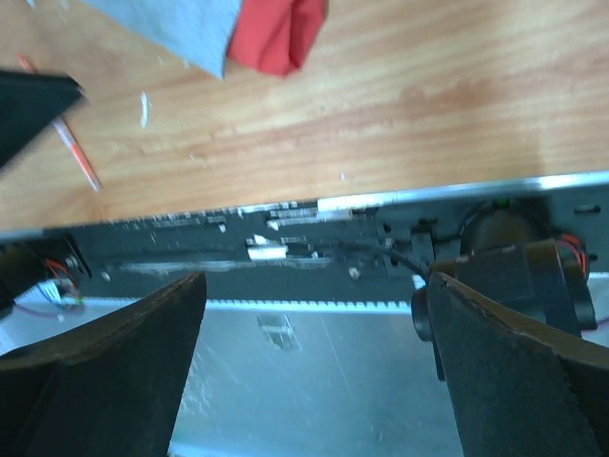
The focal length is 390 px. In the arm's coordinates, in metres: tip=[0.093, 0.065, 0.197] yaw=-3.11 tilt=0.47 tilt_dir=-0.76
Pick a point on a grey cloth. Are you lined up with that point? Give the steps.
Grey cloth: at (191, 22)
Going straight down, the gripper lands at: (392, 135)
Offset right in the image ≈ -0.147 m
Offset up in the image ≈ 0.077 m
Image right, in the arm's axes = (cos(yaw), sin(yaw)) = (cos(-3.11), sin(-3.11)) = (-1.000, -0.032)
Image up, in the arm's axes = (-sin(yaw), cos(yaw)) = (0.032, -1.000)
Move = offset right * image right + offset up * image up = -0.147 * (-1.000, -0.032) + 0.077 * (0.032, -1.000) = (0.149, -0.072) m
New position = tip + move = (0.093, 0.065) + (0.149, -0.072) = (0.242, -0.007) m
Length of the move = sqrt(0.149^2 + (-0.072)^2) = 0.165 m
Lined up (within 0.02 m)? 0.165 >= 0.02, so no
